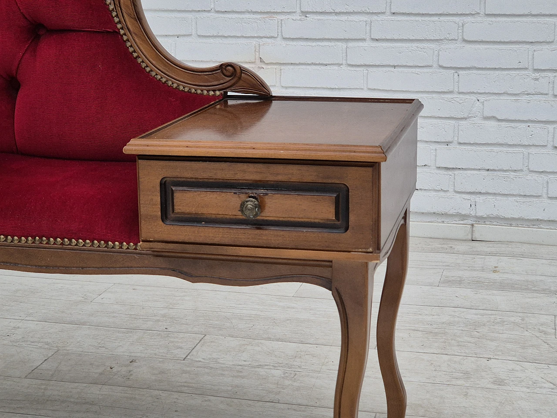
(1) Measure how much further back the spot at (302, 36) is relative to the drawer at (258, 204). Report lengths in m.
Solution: 1.48 m
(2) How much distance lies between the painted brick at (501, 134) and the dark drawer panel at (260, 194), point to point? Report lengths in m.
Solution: 1.55 m
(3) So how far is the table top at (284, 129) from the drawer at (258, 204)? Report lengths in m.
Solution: 0.16 m
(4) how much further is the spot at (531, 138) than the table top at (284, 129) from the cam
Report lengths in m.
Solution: 1.29 m
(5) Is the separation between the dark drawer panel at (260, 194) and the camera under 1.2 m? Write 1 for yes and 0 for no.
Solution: 0
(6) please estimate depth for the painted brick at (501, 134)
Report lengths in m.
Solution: 2.91 m
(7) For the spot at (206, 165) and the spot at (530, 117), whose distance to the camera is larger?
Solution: the spot at (530, 117)
